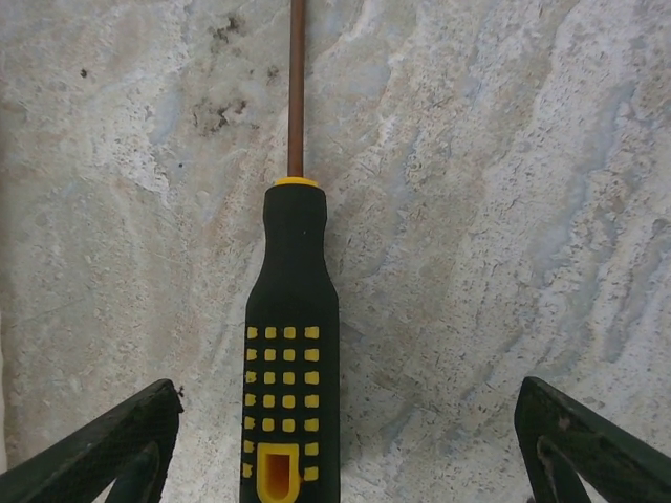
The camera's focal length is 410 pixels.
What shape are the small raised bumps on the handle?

Roughly square

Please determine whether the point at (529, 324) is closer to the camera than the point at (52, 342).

yes

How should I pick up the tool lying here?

Grip it around the thick handle rather than by the thin metal shaft.

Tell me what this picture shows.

A screwdriver with a black and yellow handle lies on a mottled grey and beige stone-like surface, with dark gripper fingers at the bottom corners.

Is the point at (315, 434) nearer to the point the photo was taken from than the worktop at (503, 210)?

yes

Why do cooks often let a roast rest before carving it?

Resting helps the meat hold on to its juices when it is cut.

